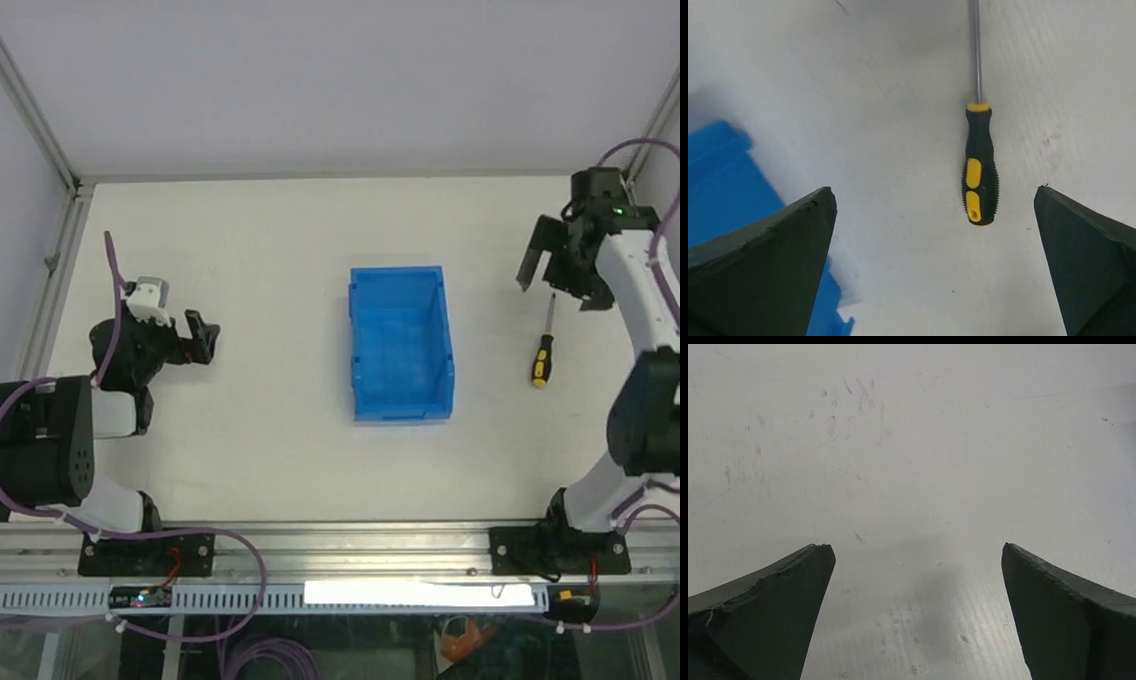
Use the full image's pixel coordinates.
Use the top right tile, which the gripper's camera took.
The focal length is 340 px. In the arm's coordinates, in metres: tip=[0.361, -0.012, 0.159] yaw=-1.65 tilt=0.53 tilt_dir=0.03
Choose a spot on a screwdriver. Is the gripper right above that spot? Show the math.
Screwdriver: at (979, 168)
Going straight down, the gripper lands at: (949, 111)
Gap right in the image ~ 0.024 m
Gap up in the image ~ -0.041 m
Image right, in the arm's axes = (cos(yaw), sin(yaw)) = (cos(-1.65), sin(-1.65)) = (-0.079, -0.997)
Image up, in the arm's axes = (-sin(yaw), cos(yaw)) = (0.997, -0.079)
Move = gap right * image right + gap up * image up = 0.024 * (-0.079, -0.997) + (-0.041) * (0.997, -0.079) = (-0.043, -0.021) m
Target = tip + move = (0.361, -0.012) + (-0.043, -0.021) = (0.318, -0.033) m
Length of the move = sqrt((-0.043)**2 + (-0.021)**2) = 0.048 m
Lined up (within 0.02 m)? 0.048 >= 0.02, so no
